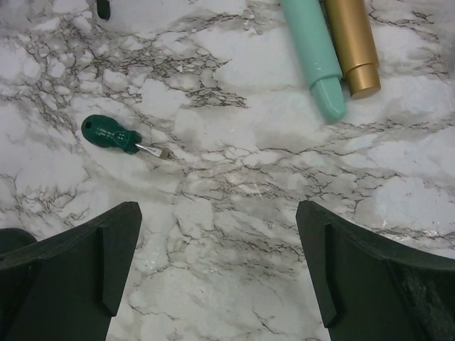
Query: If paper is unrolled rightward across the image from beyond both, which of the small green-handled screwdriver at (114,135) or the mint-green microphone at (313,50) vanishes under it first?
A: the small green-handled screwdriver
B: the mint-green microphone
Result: A
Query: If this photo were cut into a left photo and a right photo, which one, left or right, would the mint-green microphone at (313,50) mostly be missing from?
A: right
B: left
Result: B
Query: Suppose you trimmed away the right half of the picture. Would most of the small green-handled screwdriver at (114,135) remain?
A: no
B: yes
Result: B
